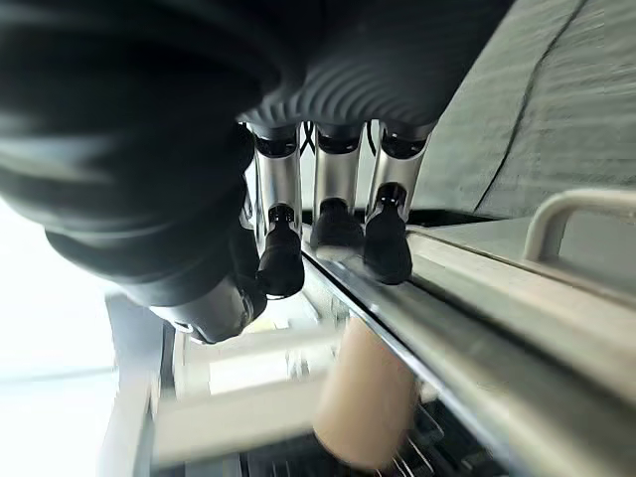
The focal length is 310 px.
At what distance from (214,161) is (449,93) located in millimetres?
55

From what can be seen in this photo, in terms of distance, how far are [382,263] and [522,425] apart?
0.061 m

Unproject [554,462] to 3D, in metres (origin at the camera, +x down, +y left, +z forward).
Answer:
(0.041, -0.049, 0.061)

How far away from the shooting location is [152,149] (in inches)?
1.80

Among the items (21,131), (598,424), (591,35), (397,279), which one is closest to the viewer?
(21,131)

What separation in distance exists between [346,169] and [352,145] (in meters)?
0.010

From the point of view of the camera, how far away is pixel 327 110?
0.068 meters

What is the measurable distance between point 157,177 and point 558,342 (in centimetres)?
12.0

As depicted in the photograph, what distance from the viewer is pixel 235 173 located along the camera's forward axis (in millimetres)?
62

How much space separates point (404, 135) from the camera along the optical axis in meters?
0.109

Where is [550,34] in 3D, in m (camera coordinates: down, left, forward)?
(-0.424, -0.476, 0.600)

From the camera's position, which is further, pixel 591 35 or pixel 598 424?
pixel 591 35

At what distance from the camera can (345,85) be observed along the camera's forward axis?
0.061 metres

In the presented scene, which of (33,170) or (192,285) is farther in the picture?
(192,285)

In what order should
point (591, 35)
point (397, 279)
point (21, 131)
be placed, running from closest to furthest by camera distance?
point (21, 131)
point (397, 279)
point (591, 35)

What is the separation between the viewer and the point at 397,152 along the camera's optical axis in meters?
0.120

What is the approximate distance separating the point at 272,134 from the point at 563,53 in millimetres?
757

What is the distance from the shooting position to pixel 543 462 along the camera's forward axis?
6.2 centimetres

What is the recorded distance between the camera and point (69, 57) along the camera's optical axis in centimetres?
3.9

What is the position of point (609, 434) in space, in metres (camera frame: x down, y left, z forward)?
(0.037, -0.062, 0.062)

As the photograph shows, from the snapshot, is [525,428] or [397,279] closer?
[525,428]

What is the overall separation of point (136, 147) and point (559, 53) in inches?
32.59

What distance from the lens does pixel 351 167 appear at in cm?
13.3
